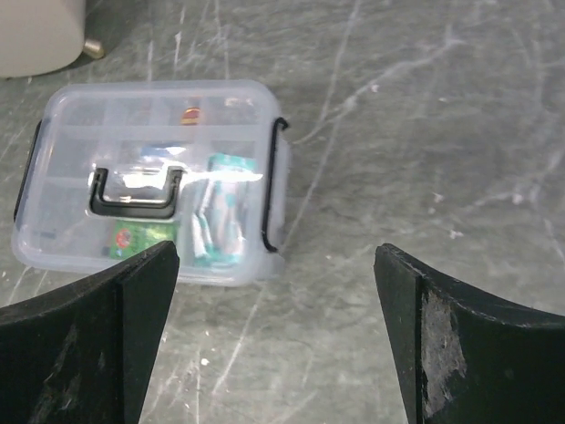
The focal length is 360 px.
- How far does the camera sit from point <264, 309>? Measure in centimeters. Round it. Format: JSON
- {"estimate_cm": 38}
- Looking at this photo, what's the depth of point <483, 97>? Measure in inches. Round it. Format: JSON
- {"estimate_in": 15}
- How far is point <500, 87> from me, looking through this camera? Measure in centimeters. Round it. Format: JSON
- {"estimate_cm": 39}
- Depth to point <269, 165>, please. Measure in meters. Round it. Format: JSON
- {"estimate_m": 0.28}
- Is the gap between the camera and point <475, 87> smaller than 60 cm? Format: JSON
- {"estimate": true}
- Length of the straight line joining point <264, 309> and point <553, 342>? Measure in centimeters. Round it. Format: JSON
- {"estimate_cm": 35}
